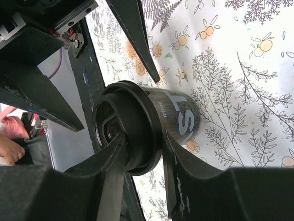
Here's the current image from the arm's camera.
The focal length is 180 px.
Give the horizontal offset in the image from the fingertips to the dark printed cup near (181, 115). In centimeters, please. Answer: 3.5 cm to the right
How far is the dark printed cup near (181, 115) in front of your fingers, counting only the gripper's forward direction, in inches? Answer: Approx. 1.2 in
